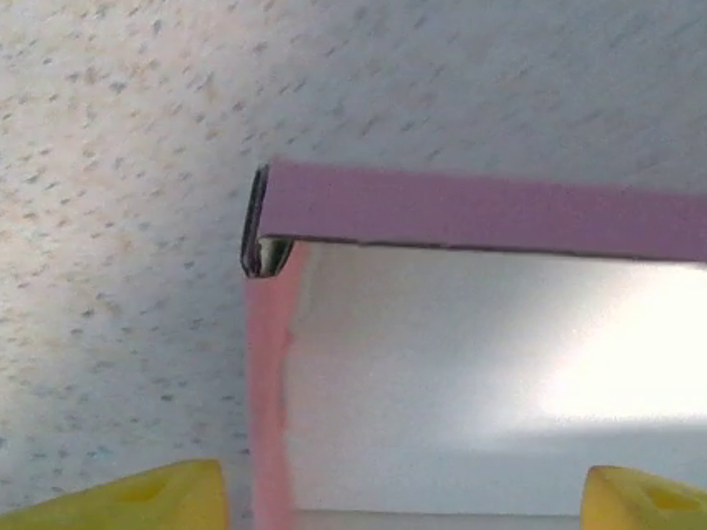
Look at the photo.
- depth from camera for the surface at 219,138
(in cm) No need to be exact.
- It's 23 centimetres away.
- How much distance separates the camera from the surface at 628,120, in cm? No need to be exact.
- Depth: 25 centimetres.
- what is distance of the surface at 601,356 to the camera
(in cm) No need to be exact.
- The surface at 601,356 sits about 16 centimetres away.
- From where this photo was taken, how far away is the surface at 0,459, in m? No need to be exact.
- The camera is 0.22 metres from the surface at 0,459.
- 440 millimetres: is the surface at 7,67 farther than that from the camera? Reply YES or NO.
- NO
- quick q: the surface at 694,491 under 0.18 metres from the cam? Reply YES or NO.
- YES
